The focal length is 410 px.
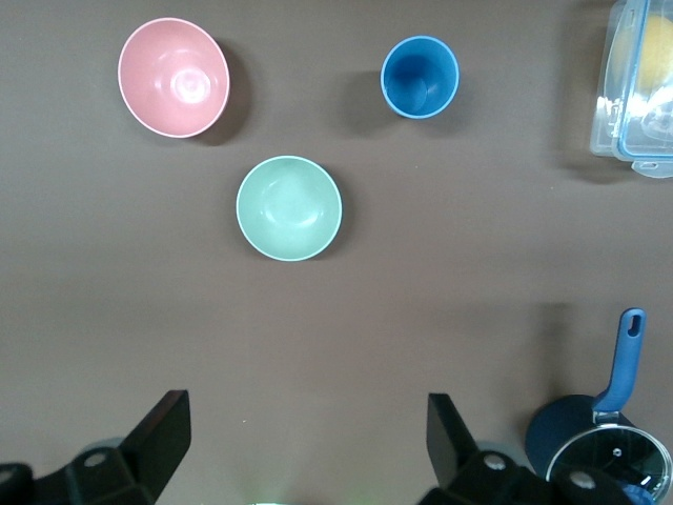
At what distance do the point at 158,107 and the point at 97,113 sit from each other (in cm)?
10.1

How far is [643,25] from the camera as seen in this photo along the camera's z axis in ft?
1.441

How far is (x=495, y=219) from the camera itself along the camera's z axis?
0.568 metres

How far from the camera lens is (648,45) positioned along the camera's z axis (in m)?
0.457

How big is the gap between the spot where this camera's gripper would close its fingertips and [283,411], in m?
0.523

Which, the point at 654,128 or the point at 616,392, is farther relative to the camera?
the point at 616,392

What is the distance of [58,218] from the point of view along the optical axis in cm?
58.4

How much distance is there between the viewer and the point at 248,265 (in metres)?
0.594

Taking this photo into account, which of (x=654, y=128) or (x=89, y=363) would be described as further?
(x=89, y=363)

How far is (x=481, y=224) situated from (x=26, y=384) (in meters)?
0.747

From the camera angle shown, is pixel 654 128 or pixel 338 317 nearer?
pixel 654 128

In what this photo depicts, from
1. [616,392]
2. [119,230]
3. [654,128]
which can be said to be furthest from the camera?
[119,230]

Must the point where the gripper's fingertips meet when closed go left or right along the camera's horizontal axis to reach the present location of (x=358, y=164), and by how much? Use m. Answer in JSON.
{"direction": "right", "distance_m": 0.037}

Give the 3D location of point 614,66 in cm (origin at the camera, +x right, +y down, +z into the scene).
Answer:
(33.2, -22.6, 48.5)

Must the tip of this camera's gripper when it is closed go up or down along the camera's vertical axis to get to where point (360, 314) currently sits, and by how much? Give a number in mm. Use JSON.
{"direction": "down", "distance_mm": 29}

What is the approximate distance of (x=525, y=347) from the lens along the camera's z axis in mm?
609

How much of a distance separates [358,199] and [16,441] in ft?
2.264

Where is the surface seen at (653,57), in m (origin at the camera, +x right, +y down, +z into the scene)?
(0.355, -0.223, 0.457)

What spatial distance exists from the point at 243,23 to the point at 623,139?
0.482 meters

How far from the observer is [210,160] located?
0.561m

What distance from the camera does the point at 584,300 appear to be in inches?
23.27

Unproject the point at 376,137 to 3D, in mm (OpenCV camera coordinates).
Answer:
(51, -158, 549)

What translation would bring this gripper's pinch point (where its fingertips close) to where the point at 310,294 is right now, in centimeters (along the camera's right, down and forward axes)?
(-3.1, -0.1, 43.7)

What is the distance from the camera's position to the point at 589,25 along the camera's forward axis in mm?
511

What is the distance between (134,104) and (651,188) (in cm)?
69.2

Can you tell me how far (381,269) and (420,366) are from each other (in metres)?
0.165

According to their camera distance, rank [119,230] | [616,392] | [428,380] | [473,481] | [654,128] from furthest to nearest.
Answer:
[428,380] → [119,230] → [616,392] → [654,128] → [473,481]
